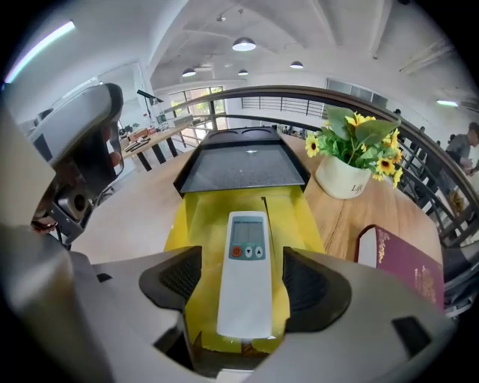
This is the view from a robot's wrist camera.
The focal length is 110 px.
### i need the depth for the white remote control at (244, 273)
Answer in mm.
118 millimetres

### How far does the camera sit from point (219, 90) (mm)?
5192 millimetres

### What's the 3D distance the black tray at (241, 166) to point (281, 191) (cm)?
9.4 centimetres

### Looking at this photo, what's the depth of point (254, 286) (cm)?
10.7 centimetres

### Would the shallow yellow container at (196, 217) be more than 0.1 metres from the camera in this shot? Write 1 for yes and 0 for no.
1

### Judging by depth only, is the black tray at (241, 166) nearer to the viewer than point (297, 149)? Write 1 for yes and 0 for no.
1

